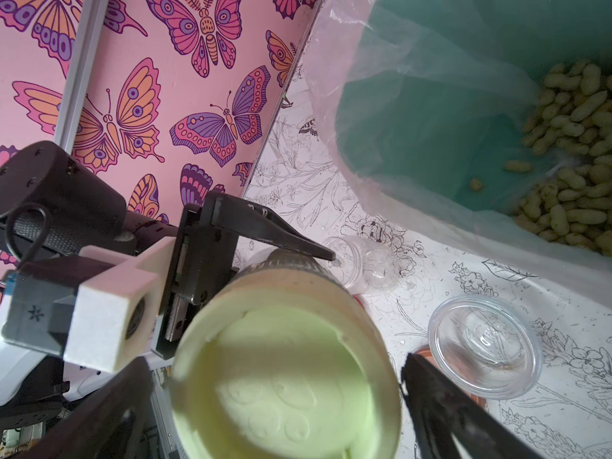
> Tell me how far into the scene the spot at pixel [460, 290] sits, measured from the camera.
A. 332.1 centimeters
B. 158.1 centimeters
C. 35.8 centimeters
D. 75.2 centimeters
C
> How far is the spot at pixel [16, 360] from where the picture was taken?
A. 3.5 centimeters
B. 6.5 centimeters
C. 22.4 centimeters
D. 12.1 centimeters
C
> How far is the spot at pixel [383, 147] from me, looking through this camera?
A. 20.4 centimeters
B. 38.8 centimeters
A
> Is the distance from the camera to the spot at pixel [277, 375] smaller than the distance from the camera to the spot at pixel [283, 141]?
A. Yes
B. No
A
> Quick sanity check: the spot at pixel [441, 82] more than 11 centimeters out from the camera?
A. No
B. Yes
B
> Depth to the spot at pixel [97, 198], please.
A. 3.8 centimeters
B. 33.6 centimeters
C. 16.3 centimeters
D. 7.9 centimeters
C
